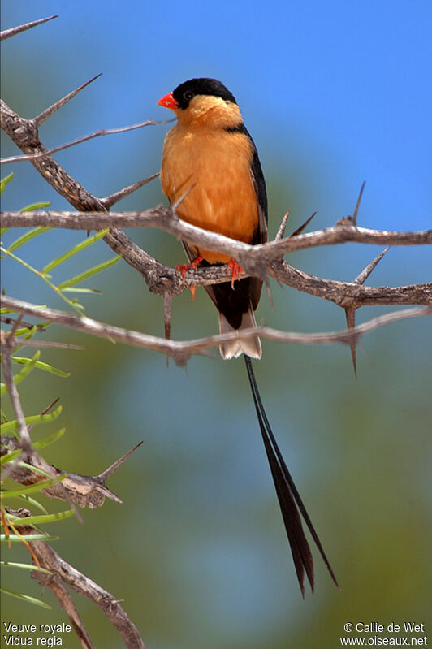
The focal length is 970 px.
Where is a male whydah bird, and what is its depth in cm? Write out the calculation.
Pixel: (243, 217)
Endpoints: (194, 79), (304, 594)
Size in the image = sqrt((304 - 194)^2 + (594 - 79)^2) = 527 px
Physical size ≈ 24.0 cm
Distance from the camera = focal length * physical size / size in the image = 970 * 24.0 / 527 = 44.2 cm
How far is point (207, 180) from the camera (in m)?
0.435
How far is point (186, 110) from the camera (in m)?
0.458
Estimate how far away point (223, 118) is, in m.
0.450
